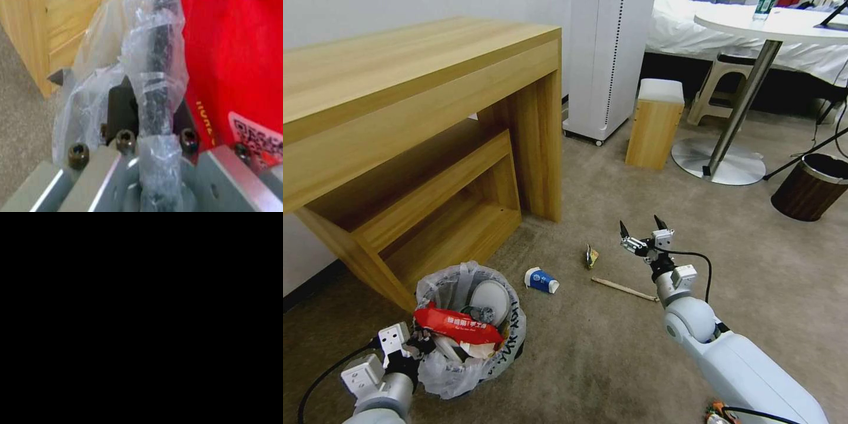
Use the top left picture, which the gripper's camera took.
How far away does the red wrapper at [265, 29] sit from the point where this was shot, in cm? 8.6 centimeters.
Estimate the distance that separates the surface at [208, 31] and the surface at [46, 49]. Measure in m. 0.307 meters.
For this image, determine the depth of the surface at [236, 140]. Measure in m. 0.107 meters.
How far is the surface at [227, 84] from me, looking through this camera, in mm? 100 millimeters.
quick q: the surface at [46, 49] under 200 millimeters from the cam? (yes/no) No.
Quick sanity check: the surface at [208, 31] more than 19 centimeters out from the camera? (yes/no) No.
